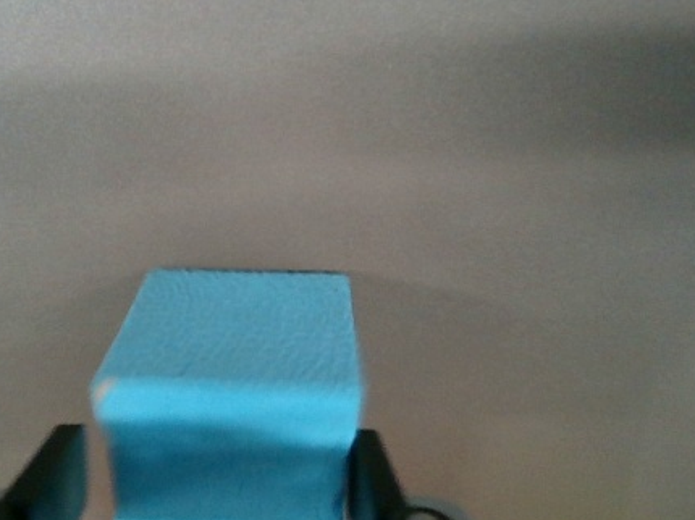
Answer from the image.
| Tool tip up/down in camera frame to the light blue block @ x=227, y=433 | Up. |
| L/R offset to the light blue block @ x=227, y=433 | Right: 4 mm. |
